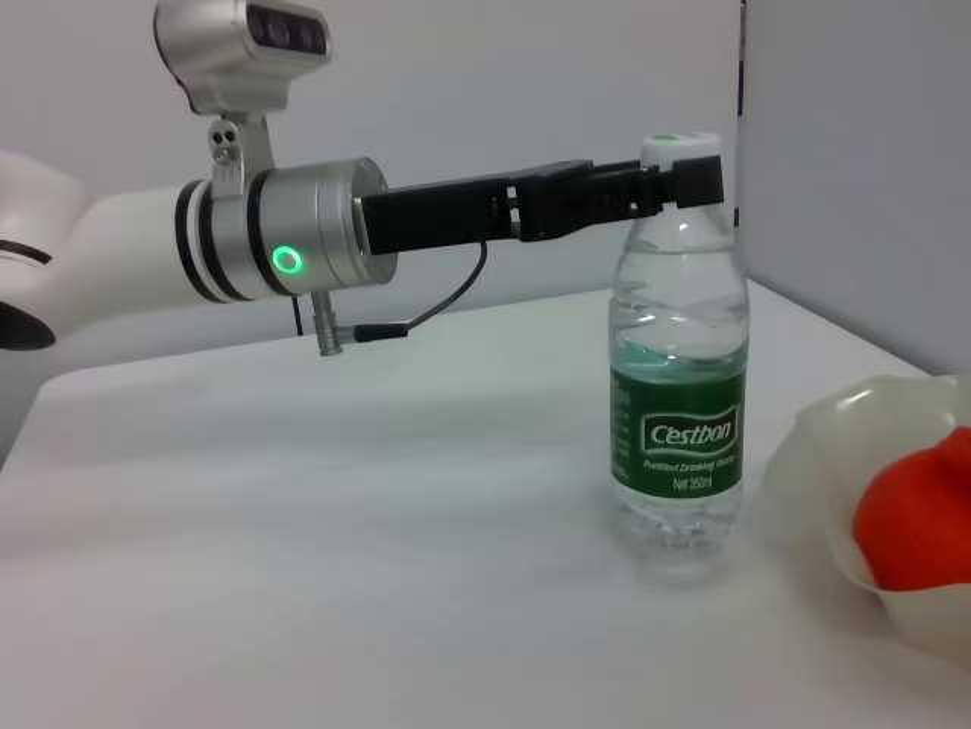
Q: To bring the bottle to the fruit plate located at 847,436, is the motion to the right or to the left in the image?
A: right
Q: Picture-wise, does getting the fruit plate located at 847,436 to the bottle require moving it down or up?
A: up
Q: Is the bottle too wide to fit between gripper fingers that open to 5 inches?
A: no
